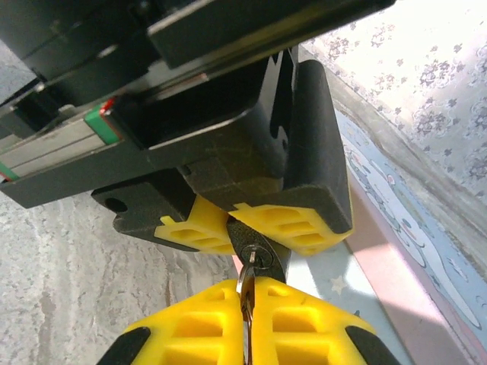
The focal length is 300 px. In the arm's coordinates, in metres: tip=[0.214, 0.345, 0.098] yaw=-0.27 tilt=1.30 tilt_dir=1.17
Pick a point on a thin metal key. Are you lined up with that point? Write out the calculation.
Thin metal key: pixel (246, 282)
Where the gripper would land, going straight down: (247, 295)
Gap right in the picture ≈ -0.004 m
Gap up in the picture ≈ -0.001 m
Picture right, in the arm's axes = (cos(yaw), sin(yaw)) = (cos(-0.27), sin(-0.27)) = (0.964, -0.267)
Picture up, in the arm's axes = (-sin(yaw), cos(yaw)) = (0.267, 0.964)
Move = gap right × picture right + gap up × picture up = -0.004 × (0.964, -0.267) + (-0.001) × (0.267, 0.964) = (-0.004, 0.000) m
Goal = tip + move = (0.214, 0.345) + (-0.004, 0.000) = (0.210, 0.345) m
Length of the move = √((-0.004)² + 0.000²) = 0.004 m
Lined up (within 0.02 m)? 0.004 < 0.02, so yes
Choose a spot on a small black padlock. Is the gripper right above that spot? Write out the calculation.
Small black padlock: pixel (260, 247)
Where the gripper would land, going straight down: (247, 295)
Gap right in the picture ≈ -0.001 m
Gap up in the picture ≈ 0.010 m
Picture right, in the arm's axes = (cos(yaw), sin(yaw)) = (cos(-0.27), sin(-0.27)) = (0.964, -0.267)
Picture up, in the arm's axes = (-sin(yaw), cos(yaw)) = (0.267, 0.964)
Move = gap right × picture right + gap up × picture up = -0.001 × (0.964, -0.267) + 0.010 × (0.267, 0.964) = (0.002, 0.010) m
Goal = tip + move = (0.214, 0.345) + (0.002, 0.010) = (0.216, 0.355) m
Length of the move = √(0.002² + 0.010²) = 0.010 m
Lined up (within 0.02 m)? 0.010 < 0.02, so yes
